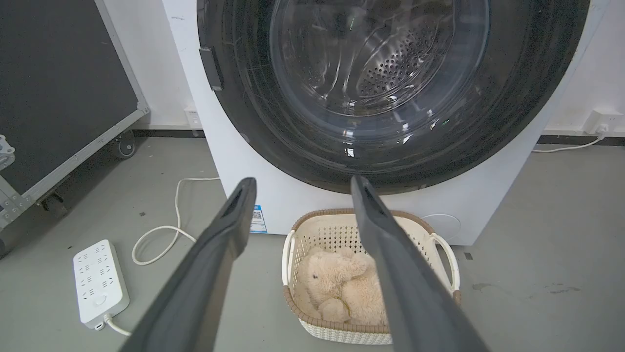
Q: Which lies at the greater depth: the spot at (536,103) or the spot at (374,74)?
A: spot at (374,74)
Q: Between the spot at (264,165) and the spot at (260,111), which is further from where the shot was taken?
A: spot at (264,165)
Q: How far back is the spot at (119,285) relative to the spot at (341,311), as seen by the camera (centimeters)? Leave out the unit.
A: 12.9
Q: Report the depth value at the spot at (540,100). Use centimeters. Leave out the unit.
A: 30.6
